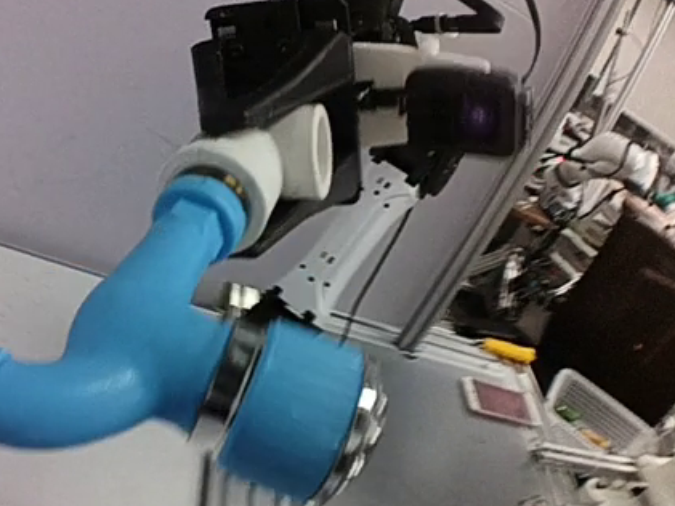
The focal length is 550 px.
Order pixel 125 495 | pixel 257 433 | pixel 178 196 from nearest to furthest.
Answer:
pixel 257 433, pixel 178 196, pixel 125 495

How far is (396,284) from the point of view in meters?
0.834

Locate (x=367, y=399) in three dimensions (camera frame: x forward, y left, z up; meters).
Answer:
(0.108, -0.007, -0.030)

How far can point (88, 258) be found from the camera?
2.443 ft

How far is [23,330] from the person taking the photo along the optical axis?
1.949ft

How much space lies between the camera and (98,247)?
0.738 metres

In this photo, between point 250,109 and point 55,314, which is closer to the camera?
point 250,109

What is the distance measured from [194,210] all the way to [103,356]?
0.058 meters

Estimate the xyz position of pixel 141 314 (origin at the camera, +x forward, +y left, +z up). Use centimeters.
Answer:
(11.1, 4.2, -1.3)

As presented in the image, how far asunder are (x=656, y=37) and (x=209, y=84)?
2.817m

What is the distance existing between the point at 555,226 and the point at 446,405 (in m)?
1.943

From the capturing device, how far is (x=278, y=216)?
0.198m

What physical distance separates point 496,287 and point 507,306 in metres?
0.118

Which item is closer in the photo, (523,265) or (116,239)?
(116,239)

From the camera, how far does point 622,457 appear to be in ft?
2.861

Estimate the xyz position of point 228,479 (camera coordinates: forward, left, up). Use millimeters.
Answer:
(557, 115, -250)

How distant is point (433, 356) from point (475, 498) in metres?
0.275

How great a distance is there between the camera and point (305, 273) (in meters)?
0.592

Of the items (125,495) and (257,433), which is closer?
(257,433)

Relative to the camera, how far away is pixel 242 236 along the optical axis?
0.555 feet

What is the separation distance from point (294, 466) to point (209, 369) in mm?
26

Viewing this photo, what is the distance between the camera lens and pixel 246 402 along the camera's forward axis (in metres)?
0.102

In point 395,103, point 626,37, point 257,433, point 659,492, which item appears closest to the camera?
point 257,433
